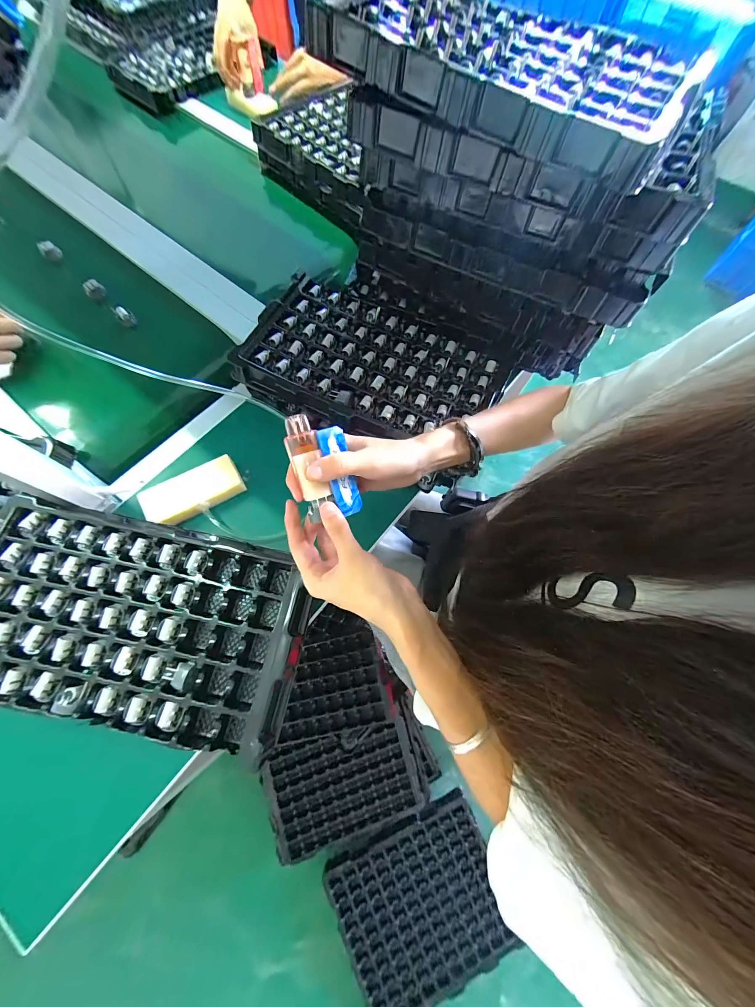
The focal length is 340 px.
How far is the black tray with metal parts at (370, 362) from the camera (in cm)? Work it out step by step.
Edges: (296, 276), (481, 409)
Physical size: about 33.3 cm
Apparent size = sqrt((481 - 296)^2 + (409 - 276)^2) = 228 px
Depth = focal length * physical size / apparent size = 340 * 33.3 / 228 = 49.7 cm
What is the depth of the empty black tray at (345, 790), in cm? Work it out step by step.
Edges: (270, 816), (416, 757)
Physical size: about 39.8 cm
Apparent size = sqrt((416 - 270)^2 + (816 - 757)^2) = 157 px
Depth = focal length * physical size / apparent size = 340 * 39.8 / 157 = 86.2 cm
